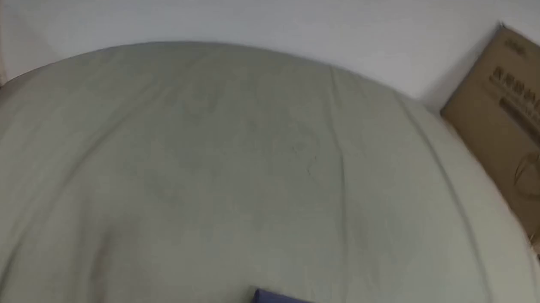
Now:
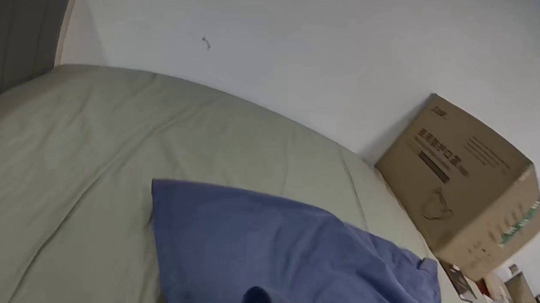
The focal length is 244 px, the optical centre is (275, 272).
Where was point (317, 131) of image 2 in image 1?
[361, 74]
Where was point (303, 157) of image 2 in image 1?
[361, 126]
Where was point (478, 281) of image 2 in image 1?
out of view
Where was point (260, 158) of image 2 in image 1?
[288, 152]
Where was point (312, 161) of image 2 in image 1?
[376, 129]
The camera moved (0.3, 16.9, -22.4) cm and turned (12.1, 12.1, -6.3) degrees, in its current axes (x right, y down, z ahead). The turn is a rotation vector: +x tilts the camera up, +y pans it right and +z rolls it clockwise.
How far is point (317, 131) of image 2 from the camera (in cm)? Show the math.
Same point in image 1: (361, 74)
Lens distortion: too large to triangulate
Depth by eye ≈ 93.1 cm
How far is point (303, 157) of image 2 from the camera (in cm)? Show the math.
Same point in image 1: (361, 126)
Lens distortion: too large to triangulate
Depth by eye ≈ 61.3 cm
